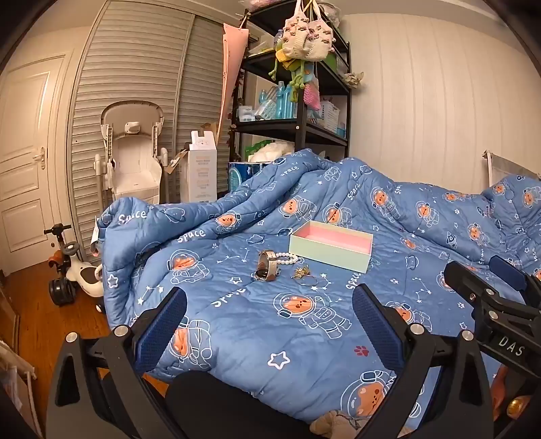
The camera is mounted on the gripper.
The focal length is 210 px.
Question: the spot at <208, 378> further from lens than the spot at <112, 326>
Reply YES or NO.
Answer: NO

Question: Where along the depth axis is the spot at <251, 275>, counting from the camera?
Answer: Approximately 16.2 inches

Question: Which sits closer to the camera, the spot at <349, 118> or the spot at <146, 306>, in this frame?
Answer: The spot at <146, 306>

Question: What distance is the spot at <193, 69> from the camera at?
Answer: Approximately 52.5 inches

Question: Checking: how far is the spot at <197, 60> from my camera right now?
Answer: Approximately 52.1 inches

